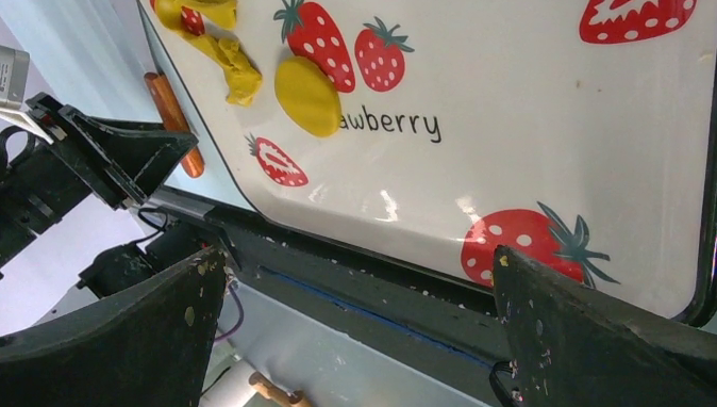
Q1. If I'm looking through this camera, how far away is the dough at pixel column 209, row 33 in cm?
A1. approximately 32.5 centimetres

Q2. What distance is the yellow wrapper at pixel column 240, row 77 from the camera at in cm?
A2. approximately 32.0 centimetres

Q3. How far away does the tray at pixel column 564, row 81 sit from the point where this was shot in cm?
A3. approximately 18.1 centimetres

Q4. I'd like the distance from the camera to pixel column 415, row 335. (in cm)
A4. approximately 39.8 centimetres

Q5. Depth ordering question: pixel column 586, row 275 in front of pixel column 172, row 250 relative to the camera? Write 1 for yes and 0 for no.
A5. 1

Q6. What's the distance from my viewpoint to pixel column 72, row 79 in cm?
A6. approximately 62.2 centimetres

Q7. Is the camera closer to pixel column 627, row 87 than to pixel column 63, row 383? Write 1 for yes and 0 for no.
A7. 0

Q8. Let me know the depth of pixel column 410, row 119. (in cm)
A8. approximately 24.9 centimetres

